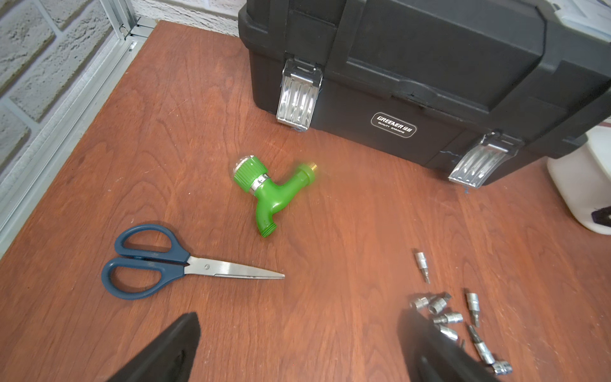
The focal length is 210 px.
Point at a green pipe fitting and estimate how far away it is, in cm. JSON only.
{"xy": [251, 177], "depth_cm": 24.0}
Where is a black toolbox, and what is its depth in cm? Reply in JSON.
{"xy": [467, 86], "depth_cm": 22.5}
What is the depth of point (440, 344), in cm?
7.0
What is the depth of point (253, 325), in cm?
20.8
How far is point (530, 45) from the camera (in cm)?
19.2
